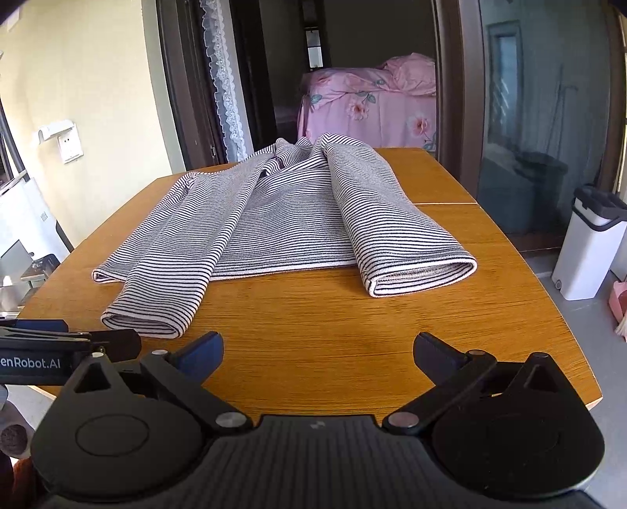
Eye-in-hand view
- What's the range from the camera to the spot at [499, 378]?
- 7.8cm
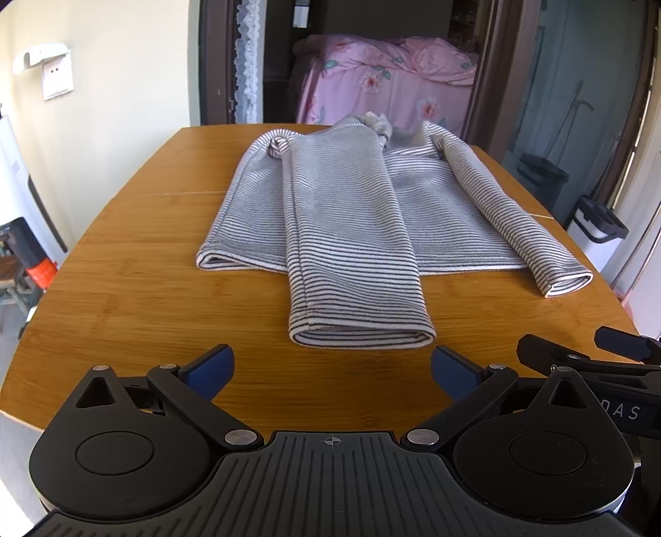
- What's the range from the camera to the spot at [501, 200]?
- 30.8cm
